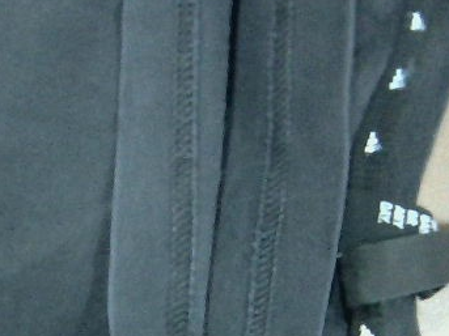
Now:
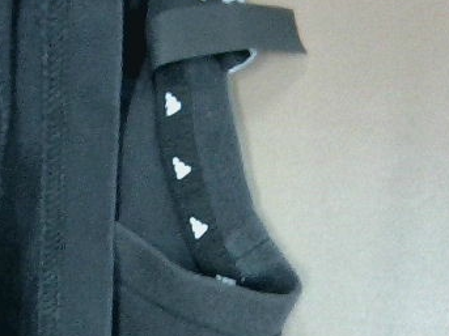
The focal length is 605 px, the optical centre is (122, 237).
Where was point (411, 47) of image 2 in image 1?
out of view
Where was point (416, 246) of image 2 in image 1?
out of view
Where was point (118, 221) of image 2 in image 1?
out of view
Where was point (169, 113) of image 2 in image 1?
out of view
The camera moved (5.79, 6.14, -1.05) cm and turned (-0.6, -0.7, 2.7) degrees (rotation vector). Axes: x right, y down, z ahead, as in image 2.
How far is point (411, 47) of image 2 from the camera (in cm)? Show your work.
Same point in image 1: out of view, so can't triangulate
Depth ~ 19.8 cm
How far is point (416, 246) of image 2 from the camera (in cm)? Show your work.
Same point in image 1: out of view, so can't triangulate
Depth ~ 19.1 cm
